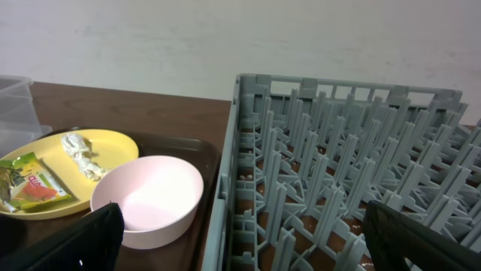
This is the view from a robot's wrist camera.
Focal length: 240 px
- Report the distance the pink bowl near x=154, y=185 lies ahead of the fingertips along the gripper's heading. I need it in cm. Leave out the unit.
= 18.9
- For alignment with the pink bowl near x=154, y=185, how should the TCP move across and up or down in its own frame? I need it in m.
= left by 0.111, down by 0.121
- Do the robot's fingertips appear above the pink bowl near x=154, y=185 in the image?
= no
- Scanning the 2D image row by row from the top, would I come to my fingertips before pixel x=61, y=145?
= no
